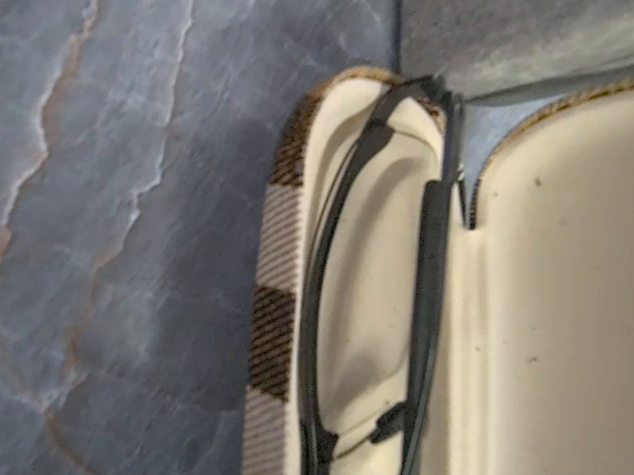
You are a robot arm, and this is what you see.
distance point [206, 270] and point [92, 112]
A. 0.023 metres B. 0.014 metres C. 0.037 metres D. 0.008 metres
C
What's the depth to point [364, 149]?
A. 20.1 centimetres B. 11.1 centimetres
B
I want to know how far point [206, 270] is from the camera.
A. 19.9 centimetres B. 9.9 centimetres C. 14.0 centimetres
B
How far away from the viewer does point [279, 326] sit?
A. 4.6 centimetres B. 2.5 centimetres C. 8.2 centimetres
C
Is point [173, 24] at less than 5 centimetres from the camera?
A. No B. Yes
A
